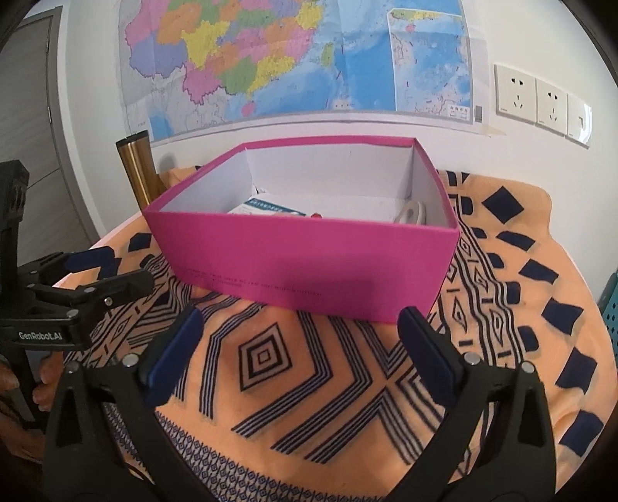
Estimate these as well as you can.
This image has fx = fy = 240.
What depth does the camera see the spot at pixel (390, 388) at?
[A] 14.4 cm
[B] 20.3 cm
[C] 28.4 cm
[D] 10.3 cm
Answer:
A
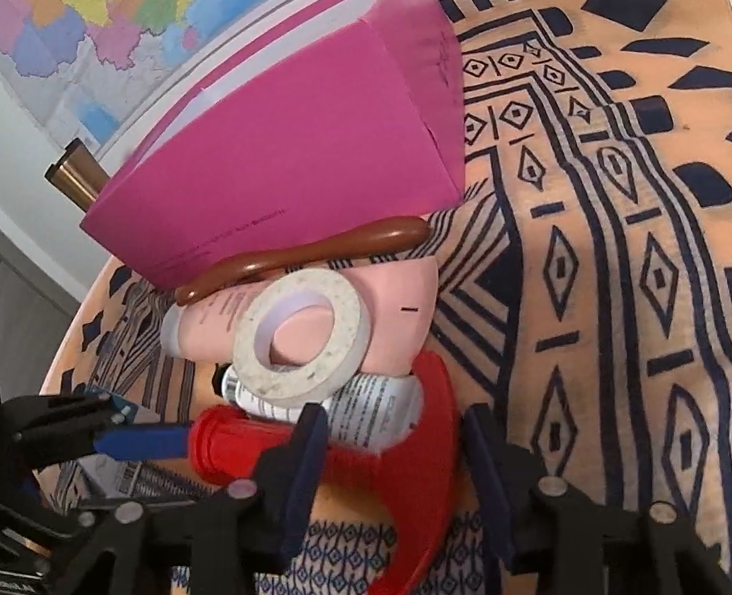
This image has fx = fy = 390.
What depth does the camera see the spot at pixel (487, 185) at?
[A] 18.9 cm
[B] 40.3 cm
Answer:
A
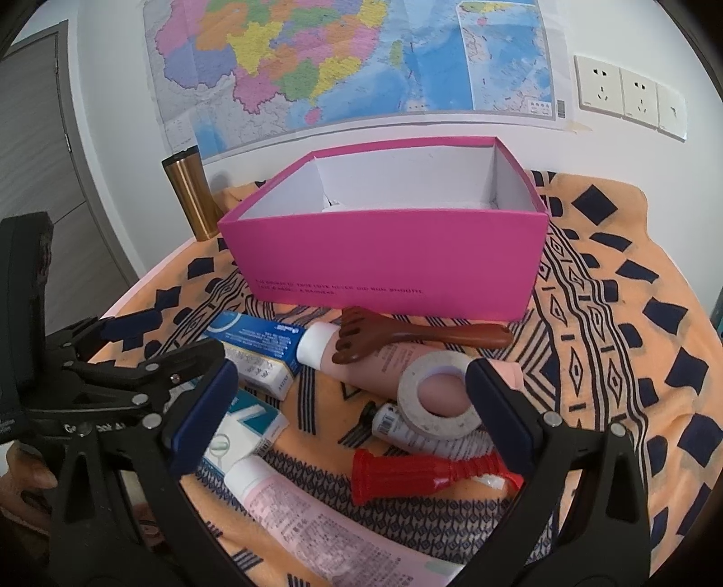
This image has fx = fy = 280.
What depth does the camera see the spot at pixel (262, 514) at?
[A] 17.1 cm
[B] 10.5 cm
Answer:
B
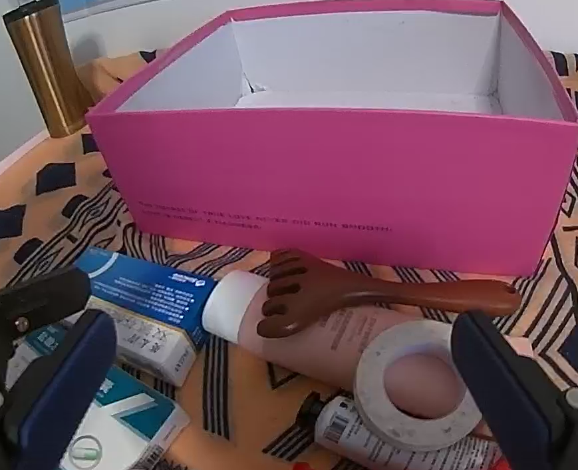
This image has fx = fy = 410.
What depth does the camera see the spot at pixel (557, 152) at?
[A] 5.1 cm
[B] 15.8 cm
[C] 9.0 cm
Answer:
B
